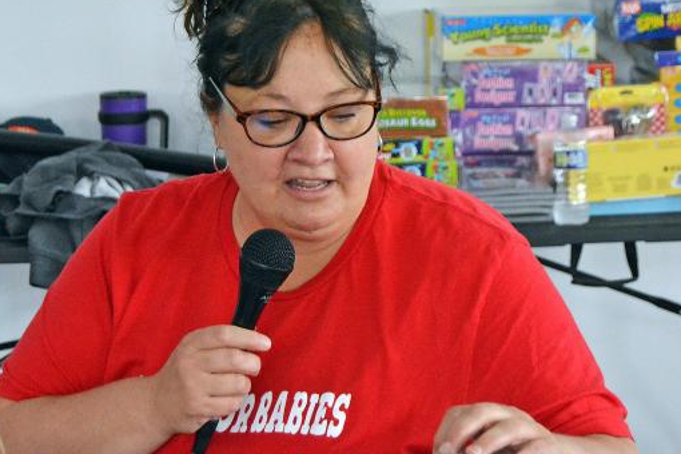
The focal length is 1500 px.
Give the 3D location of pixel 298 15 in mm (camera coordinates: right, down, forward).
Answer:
(-46, -231, 1640)

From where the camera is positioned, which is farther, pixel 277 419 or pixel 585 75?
pixel 585 75

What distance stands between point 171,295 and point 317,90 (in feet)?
0.97

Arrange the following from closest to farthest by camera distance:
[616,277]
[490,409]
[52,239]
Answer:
[490,409]
[52,239]
[616,277]

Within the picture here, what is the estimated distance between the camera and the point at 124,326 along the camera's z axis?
1713 millimetres

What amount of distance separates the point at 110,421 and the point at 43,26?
2.03 meters

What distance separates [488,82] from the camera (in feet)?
10.4

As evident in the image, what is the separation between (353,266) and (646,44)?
1823 mm

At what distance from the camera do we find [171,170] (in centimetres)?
308

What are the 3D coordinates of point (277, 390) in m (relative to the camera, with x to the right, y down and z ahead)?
(-0.07, 0.18, 1.64)

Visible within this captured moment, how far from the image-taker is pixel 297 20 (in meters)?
1.64

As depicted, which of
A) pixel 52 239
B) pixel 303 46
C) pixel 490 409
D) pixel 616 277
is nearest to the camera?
pixel 490 409

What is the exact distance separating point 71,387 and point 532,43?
1786 millimetres

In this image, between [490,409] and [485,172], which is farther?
[485,172]

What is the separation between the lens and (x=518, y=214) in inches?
120

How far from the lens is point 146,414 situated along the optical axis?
5.20ft

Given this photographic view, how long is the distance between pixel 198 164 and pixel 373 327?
4.63ft

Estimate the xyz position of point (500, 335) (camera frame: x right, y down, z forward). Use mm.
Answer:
(175, 119, 1654)

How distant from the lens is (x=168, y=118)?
3.49m

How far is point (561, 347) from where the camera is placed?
166cm

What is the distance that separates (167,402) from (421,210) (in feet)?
1.34

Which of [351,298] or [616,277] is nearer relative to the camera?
[351,298]

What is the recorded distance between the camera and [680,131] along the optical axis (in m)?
3.21
